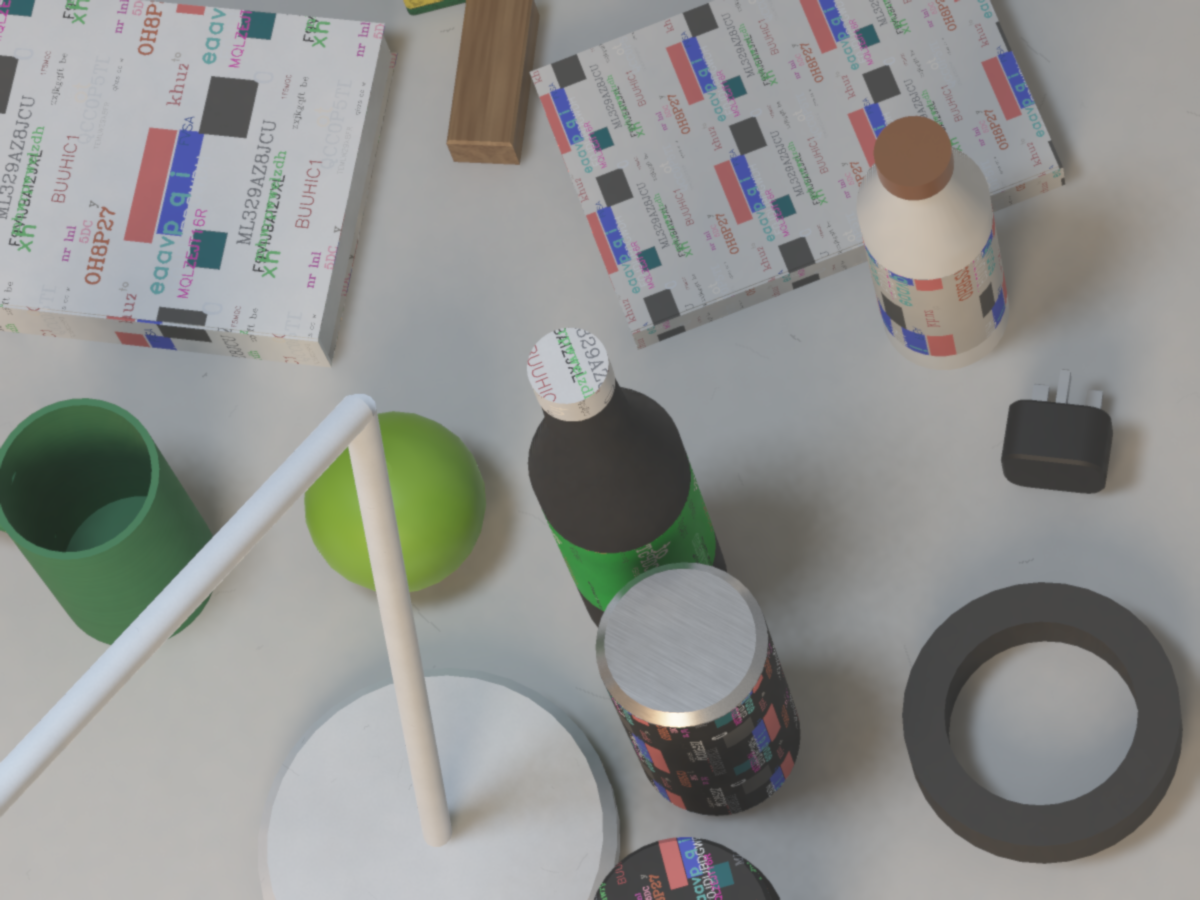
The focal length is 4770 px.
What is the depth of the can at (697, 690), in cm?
181.7
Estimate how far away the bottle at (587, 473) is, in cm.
180.4
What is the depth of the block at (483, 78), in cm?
199.8
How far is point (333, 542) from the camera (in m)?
1.916
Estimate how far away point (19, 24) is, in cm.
205.3
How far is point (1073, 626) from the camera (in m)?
1.887
